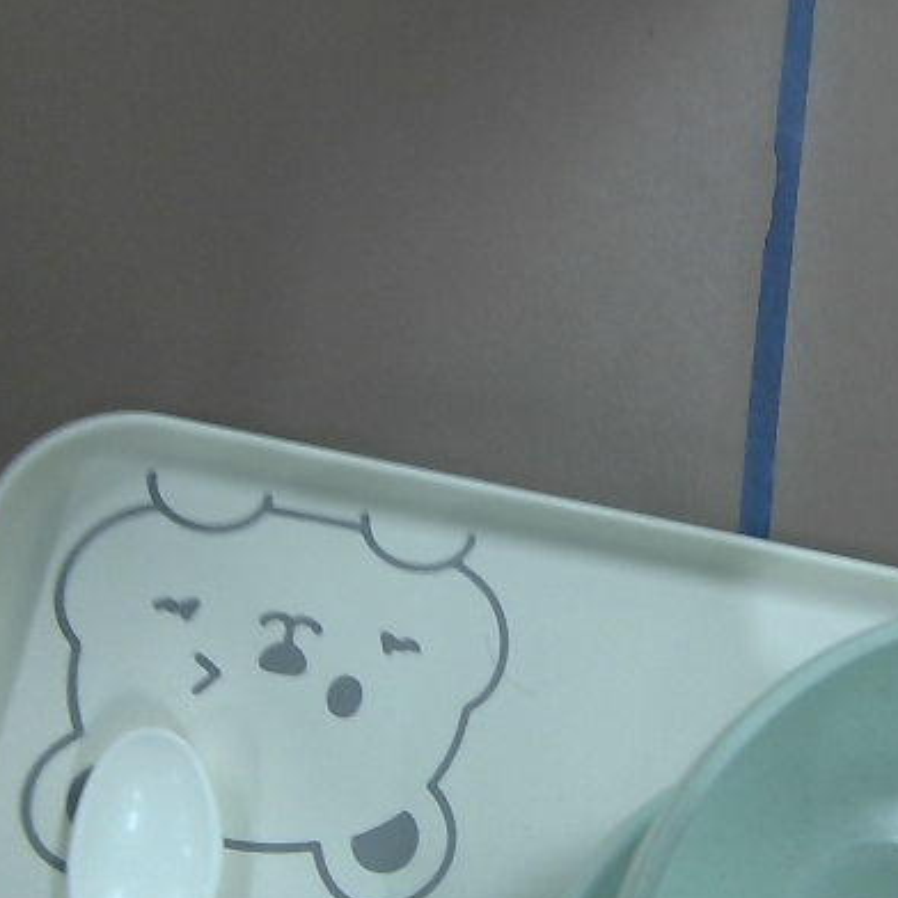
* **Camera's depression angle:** 71 degrees
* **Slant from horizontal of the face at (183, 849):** 3 degrees
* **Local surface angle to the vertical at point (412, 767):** 89 degrees
